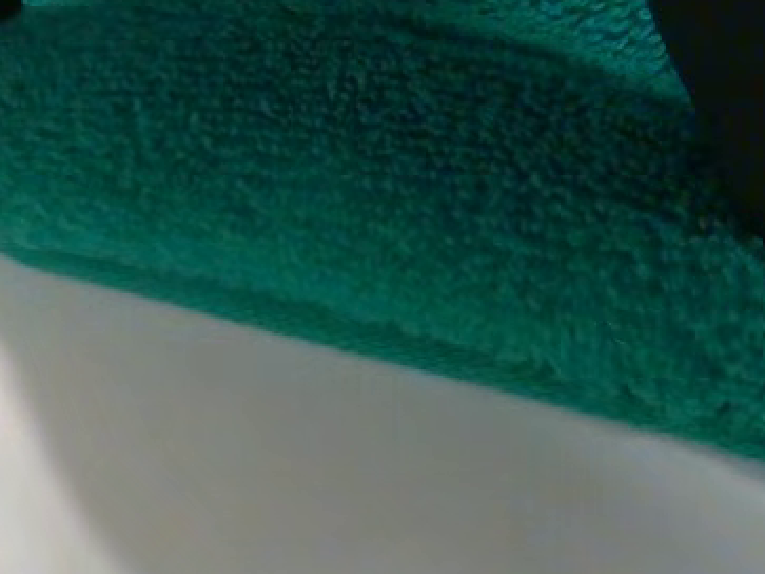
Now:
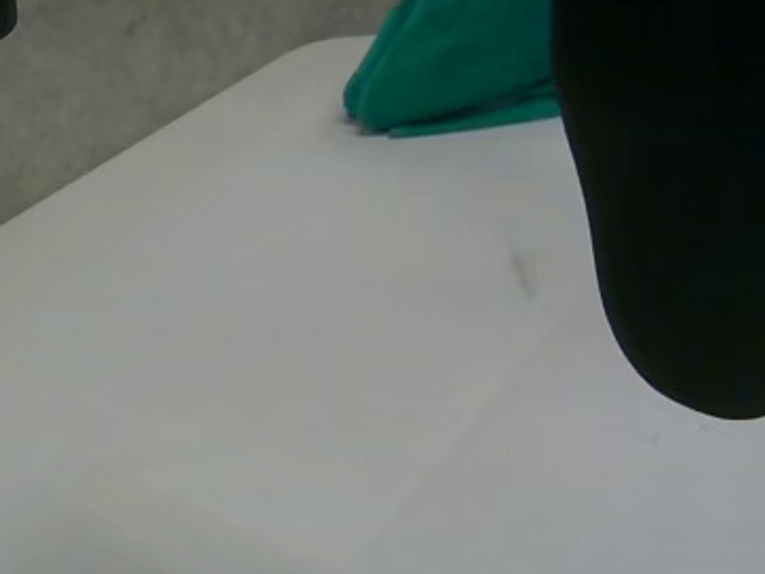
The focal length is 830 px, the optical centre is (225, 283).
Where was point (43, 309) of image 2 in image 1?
out of view
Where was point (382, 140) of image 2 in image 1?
out of view
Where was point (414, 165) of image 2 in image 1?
out of view
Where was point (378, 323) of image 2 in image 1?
out of view
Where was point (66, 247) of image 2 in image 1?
out of view
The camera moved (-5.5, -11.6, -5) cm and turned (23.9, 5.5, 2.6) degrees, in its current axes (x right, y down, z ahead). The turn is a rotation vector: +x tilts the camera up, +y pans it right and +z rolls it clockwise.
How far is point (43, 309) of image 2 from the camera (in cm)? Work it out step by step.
Same point in image 1: out of view, so can't triangulate
Estimated depth ≈ 57.4 cm
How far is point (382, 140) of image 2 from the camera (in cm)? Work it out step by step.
Same point in image 1: out of view, so can't triangulate
Estimated depth ≈ 64.1 cm
